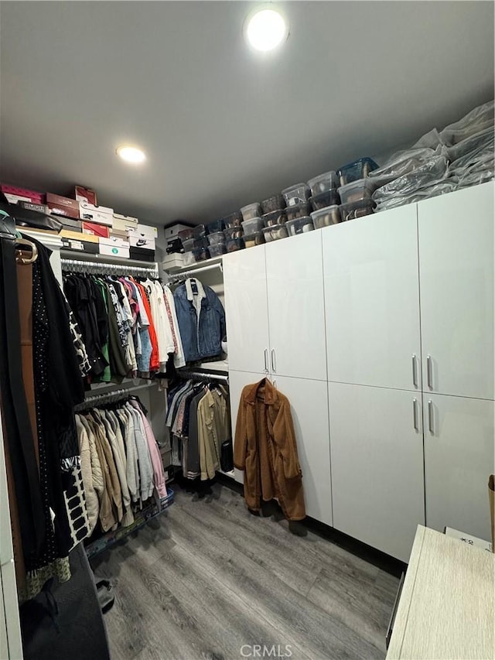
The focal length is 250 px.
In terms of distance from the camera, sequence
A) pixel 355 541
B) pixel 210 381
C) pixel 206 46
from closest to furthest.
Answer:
pixel 206 46 < pixel 355 541 < pixel 210 381

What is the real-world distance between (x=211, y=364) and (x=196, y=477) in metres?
1.07

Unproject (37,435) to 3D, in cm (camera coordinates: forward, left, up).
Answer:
(99, 82, -41)

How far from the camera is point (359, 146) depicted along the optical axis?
65.4 inches

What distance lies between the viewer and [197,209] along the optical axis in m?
2.50

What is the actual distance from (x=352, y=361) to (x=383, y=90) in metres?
1.43

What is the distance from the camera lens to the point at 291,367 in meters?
1.91

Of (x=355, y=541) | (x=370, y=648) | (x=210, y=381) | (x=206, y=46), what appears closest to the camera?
(x=206, y=46)

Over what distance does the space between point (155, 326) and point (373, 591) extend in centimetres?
225

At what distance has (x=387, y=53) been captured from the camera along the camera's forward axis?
1.05 metres

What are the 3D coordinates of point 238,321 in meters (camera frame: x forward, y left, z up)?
(2.20, 0.08, 0.07)

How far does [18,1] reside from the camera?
2.66 ft

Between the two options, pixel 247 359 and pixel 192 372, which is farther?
pixel 192 372

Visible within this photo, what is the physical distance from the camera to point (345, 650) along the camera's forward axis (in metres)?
1.21

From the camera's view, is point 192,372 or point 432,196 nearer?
point 432,196

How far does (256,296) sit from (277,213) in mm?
665

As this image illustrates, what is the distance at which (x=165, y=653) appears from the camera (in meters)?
1.24

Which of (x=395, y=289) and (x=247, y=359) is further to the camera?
(x=247, y=359)

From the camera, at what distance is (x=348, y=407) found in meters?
1.66

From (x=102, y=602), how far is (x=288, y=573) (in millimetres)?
1110

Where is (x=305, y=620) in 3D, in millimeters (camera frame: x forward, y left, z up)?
(1336, -309, -1538)

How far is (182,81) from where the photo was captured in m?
1.12

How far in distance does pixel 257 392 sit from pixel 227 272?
106 centimetres
